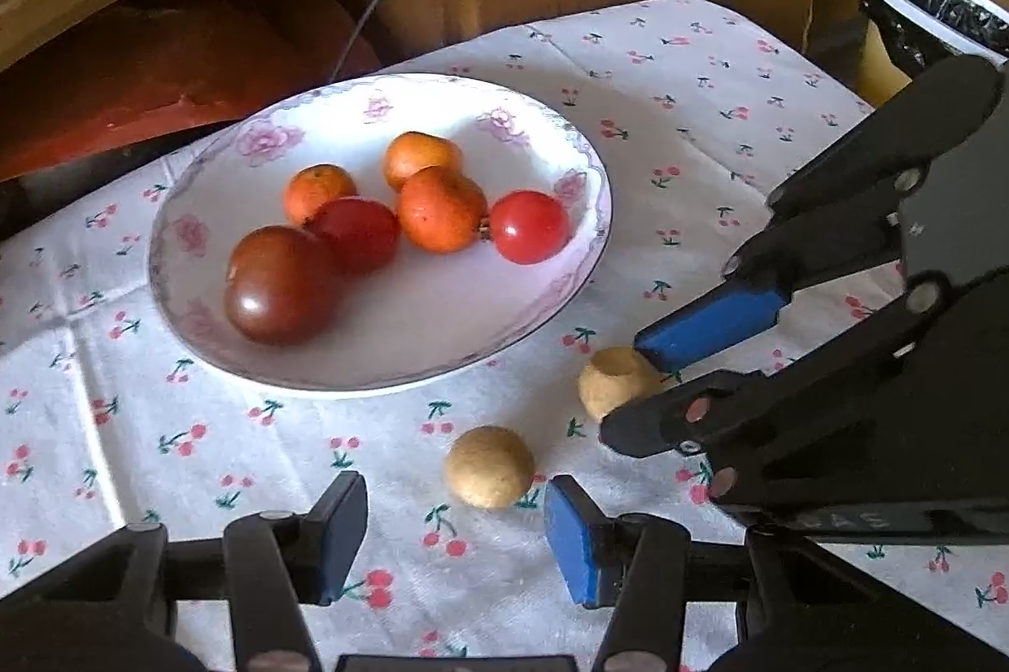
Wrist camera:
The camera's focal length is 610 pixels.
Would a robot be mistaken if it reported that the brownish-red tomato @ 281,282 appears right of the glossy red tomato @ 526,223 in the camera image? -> yes
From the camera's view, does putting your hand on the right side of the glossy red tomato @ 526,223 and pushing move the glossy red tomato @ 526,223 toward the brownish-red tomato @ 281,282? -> yes
